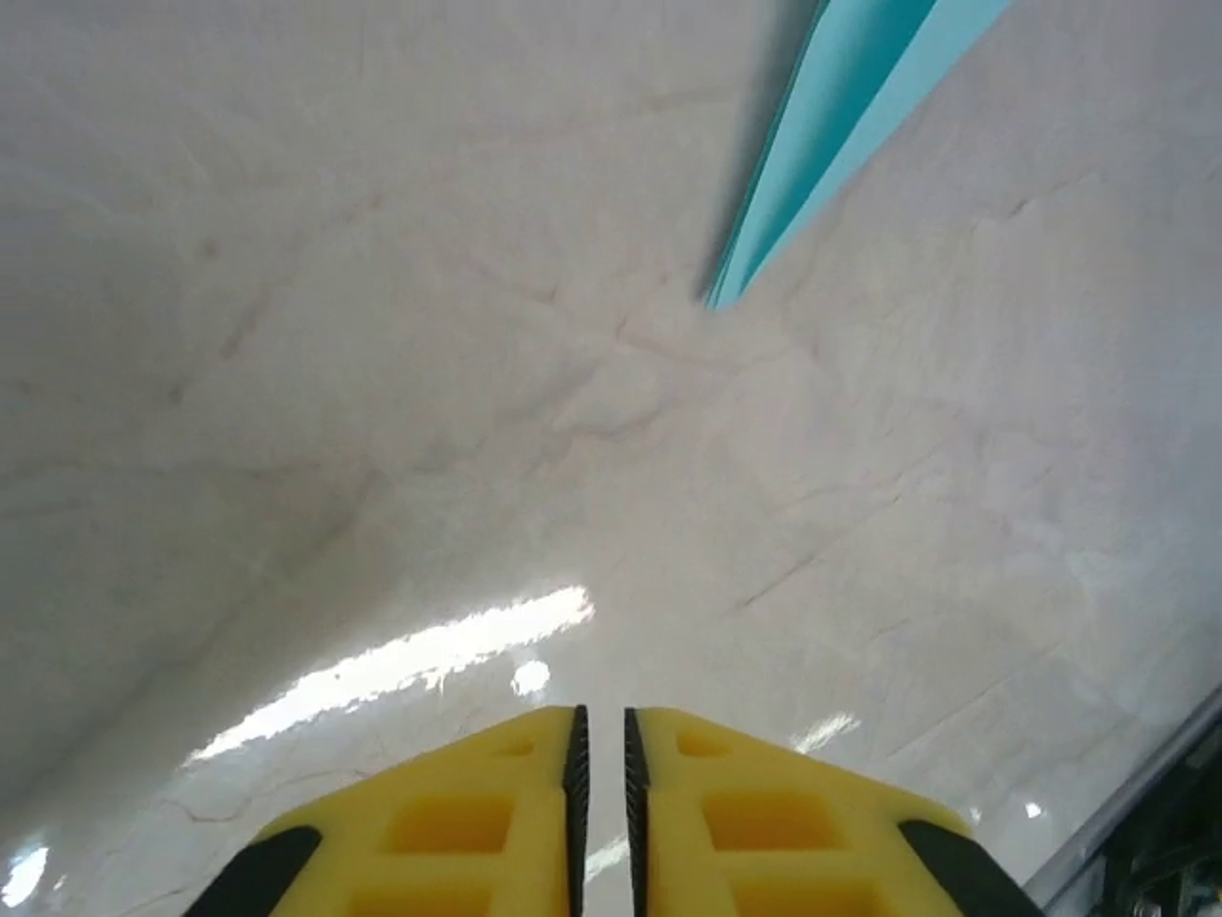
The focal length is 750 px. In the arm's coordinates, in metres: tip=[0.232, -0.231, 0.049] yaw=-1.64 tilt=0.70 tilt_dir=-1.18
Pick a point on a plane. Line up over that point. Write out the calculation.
Plane: pixel (820, 142)
Going straight down, the gripper lands at: (468, 649)
Error right in the image ~ 0.073 m
Error up in the image ~ 0.086 m
Image right, in the arm's axes = (cos(yaw), sin(yaw)) = (cos(-1.64), sin(-1.64)) = (-0.069, -0.998)
Image up, in the arm's axes = (-sin(yaw), cos(yaw)) = (0.998, -0.069)
Move = error right * image right + error up * image up = 0.073 * (-0.069, -0.998) + 0.086 * (0.998, -0.069) = (0.081, -0.079) m
Target = tip + move = (0.232, -0.231) + (0.081, -0.079) = (0.313, -0.310) m
Length of the move = sqrt(0.081**2 + (-0.079)**2) = 0.113 m
Already lined up (within 0.02 m)? 0.113 >= 0.02, so no
